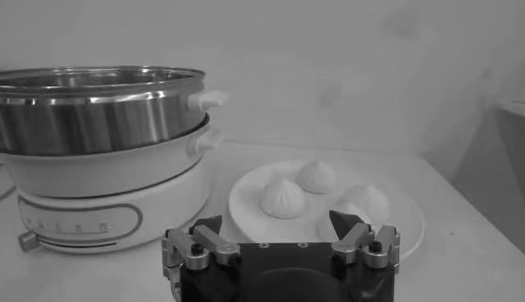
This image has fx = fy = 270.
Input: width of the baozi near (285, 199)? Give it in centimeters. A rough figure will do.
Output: ~8 cm
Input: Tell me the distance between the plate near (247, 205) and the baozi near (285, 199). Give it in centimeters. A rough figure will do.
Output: ~7 cm
